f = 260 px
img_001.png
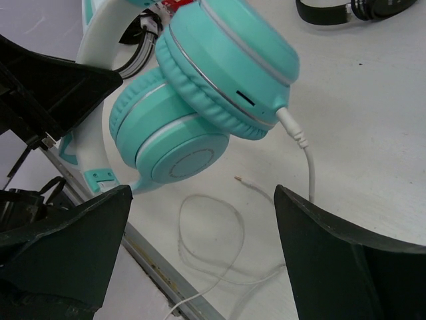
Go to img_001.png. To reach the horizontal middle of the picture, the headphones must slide left.
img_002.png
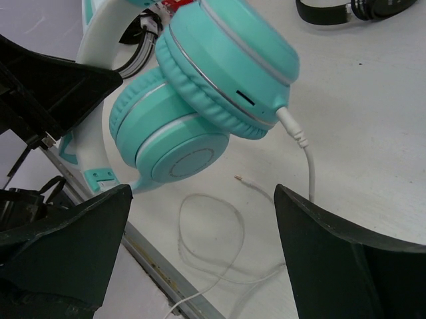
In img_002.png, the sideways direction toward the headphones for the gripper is right.
